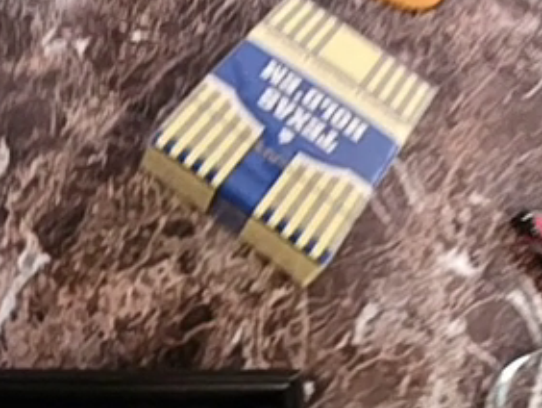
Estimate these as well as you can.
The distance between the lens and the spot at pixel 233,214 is 0.20 meters.
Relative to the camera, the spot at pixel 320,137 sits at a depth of 0.21 meters.
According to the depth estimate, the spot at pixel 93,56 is 0.23 meters from the camera.
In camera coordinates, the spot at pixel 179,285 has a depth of 0.20 meters.
